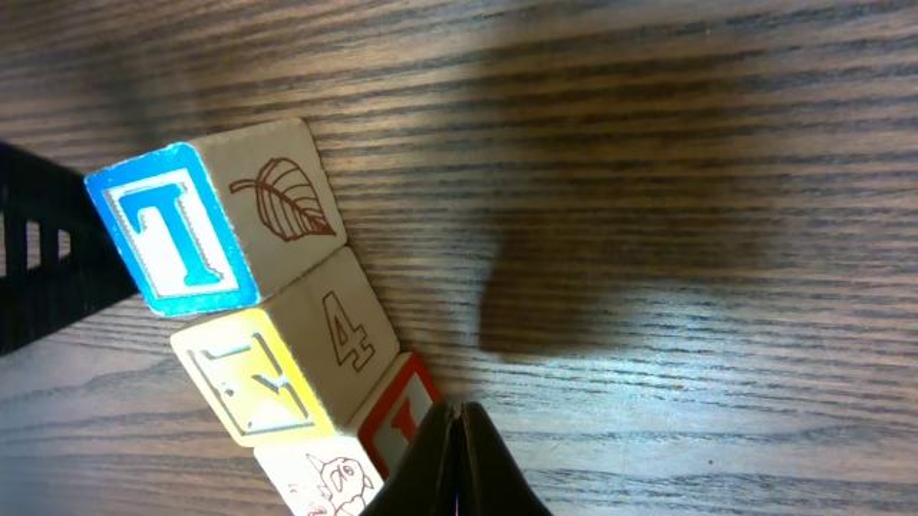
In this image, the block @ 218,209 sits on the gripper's left.
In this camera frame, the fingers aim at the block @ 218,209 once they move up.
